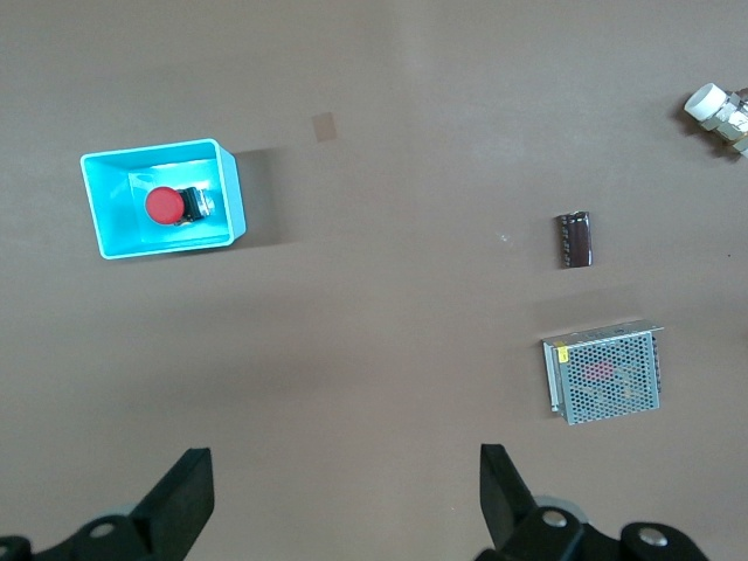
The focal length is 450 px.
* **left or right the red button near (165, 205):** Left
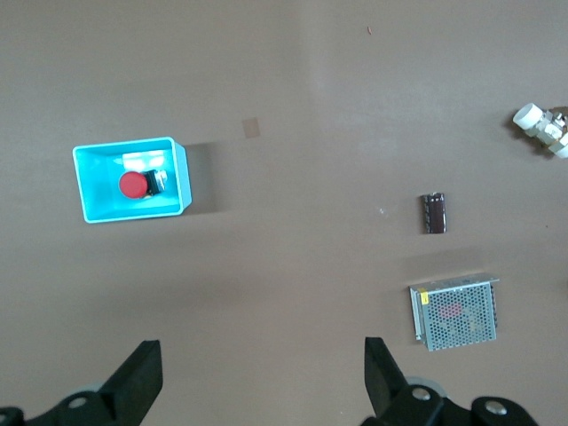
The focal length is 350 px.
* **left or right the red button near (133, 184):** Left
